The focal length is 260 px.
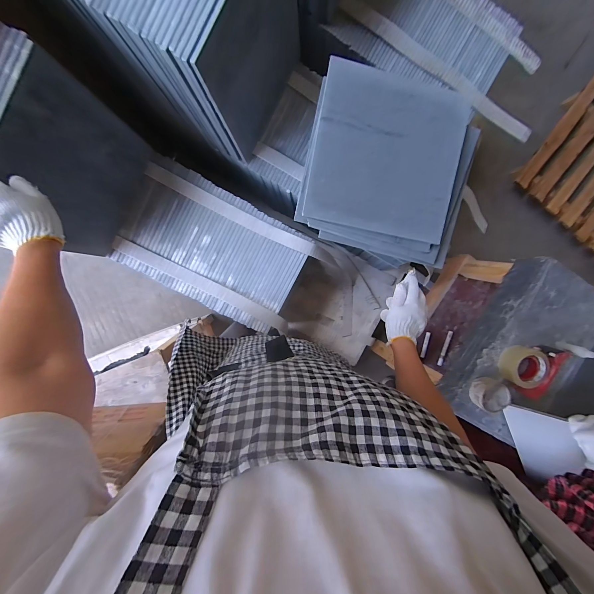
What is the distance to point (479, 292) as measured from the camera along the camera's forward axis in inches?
40.34

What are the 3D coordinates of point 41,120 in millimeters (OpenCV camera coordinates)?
(-414, -286, 423)

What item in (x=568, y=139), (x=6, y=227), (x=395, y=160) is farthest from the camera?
(x=568, y=139)

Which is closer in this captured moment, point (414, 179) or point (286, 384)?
point (286, 384)

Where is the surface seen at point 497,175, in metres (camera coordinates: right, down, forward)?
(0.979, -0.594, 1.277)

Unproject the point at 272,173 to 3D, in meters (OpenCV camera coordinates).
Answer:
(-0.067, -0.340, 0.717)

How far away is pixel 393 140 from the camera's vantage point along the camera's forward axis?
538 millimetres

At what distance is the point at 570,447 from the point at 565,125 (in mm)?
1512

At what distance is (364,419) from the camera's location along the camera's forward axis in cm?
19.8

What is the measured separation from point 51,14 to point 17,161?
30.1 centimetres

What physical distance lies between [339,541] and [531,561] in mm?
115

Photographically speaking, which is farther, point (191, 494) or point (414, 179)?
point (414, 179)

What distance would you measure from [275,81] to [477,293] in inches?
39.38

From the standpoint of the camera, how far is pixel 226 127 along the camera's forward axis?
553mm

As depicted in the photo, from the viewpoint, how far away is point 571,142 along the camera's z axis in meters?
1.289

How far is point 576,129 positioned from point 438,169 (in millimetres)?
1429

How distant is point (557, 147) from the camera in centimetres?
126.8

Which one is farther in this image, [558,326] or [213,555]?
[558,326]

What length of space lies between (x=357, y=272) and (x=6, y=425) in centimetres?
100.8

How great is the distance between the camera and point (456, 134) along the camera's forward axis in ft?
1.775

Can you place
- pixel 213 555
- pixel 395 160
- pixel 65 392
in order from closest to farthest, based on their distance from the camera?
pixel 213 555 < pixel 65 392 < pixel 395 160

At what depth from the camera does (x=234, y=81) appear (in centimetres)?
50.8

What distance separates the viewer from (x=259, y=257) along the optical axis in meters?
0.743
